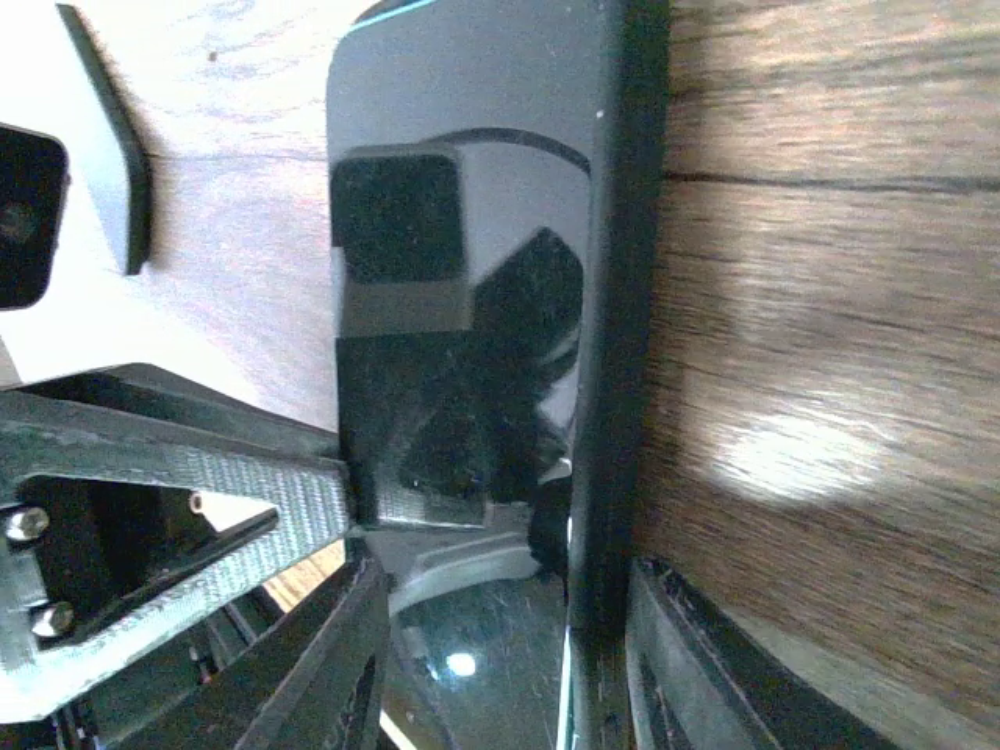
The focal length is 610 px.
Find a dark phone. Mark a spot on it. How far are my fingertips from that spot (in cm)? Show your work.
Where the fingertips would meet: at (507, 595), depth ≈ 9.5 cm
Dark phone: at (33, 157), depth ≈ 14.1 cm
Ahead = object depth - fingertip depth = 14.1 - 9.5 = 4.6 cm
Right of the fingertips ≈ -11.0 cm
Down from the fingertips ≈ -8.6 cm
Total distance = sqrt(ahead^2 + right^2 + down^2) = sqrt(4.6^2 + (-11.0)^2 + (-8.6)^2) = 14.7 cm
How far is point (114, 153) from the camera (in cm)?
27.3
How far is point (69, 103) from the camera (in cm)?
32.7
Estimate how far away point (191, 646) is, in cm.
33.5
